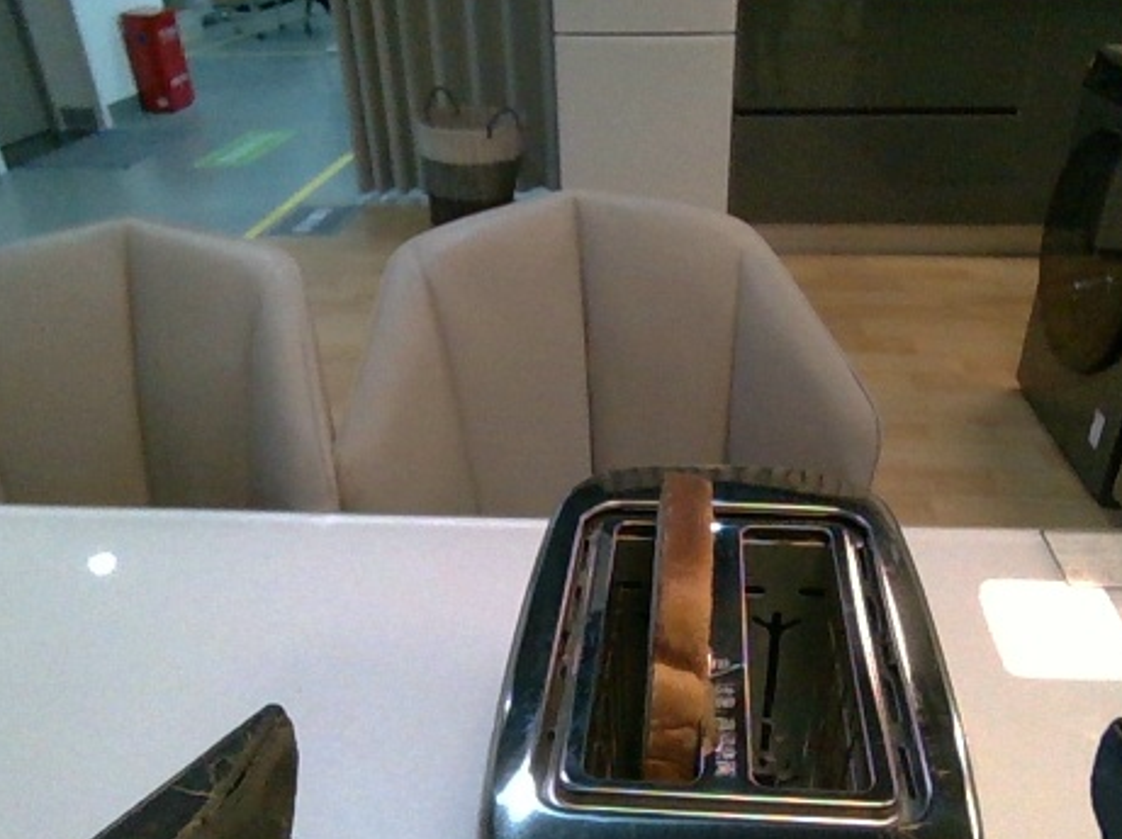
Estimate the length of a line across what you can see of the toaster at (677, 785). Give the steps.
Real size ≈ 14.7 cm
Edge pixels: (485, 785), (972, 785)
Size in the image = 972 - 485 = 487 px
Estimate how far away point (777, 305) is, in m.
0.892
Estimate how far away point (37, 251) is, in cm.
87.1
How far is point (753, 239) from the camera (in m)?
0.913
